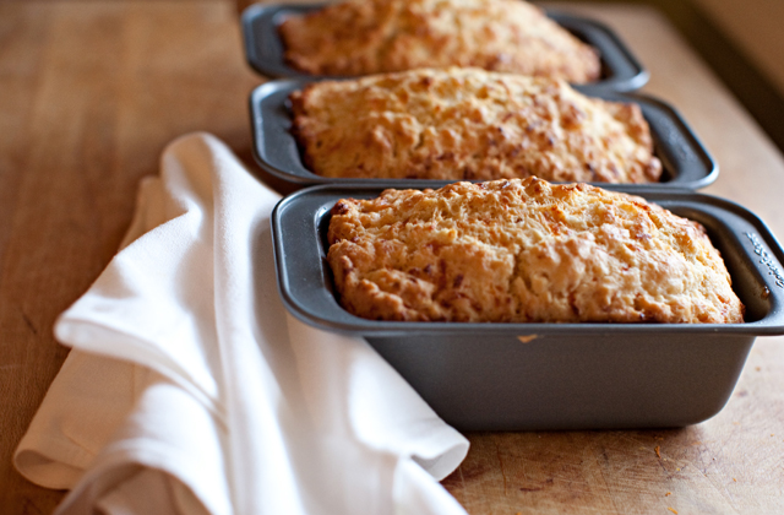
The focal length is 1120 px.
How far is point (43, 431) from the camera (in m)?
0.316
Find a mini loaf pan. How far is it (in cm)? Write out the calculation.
Pixel: (294, 171)
Edges: (254, 134), (709, 156)
Span in pixels = sqrt((709 - 254)^2 + (156 - 134)^2) = 456 px
Actual span: about 16.7 cm
Depth = focal length * actual span / span in pixels = 1120 * 16.7 / 456 = 41.0 cm
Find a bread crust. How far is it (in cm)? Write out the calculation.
Pixel: (526, 259)
Edges: (331, 244), (728, 274)
Span in pixels = sqrt((728 - 331)^2 + (274 - 244)^2) = 398 px
Actual span: about 11.8 cm
Depth = focal length * actual span / span in pixels = 1120 * 11.8 / 398 = 33.2 cm
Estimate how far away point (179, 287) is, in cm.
33.1
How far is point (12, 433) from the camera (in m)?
0.328
